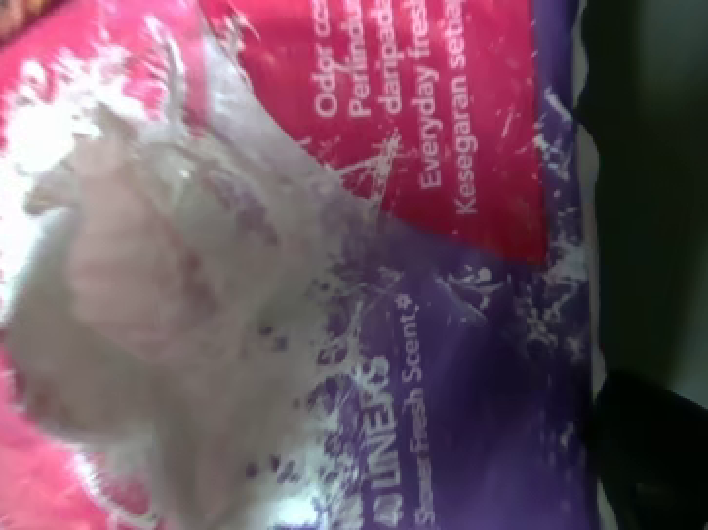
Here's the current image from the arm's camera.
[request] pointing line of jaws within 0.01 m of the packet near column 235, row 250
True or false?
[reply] false
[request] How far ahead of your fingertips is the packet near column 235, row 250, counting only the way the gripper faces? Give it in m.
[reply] 0.011 m
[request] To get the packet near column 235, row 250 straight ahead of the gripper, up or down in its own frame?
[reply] up
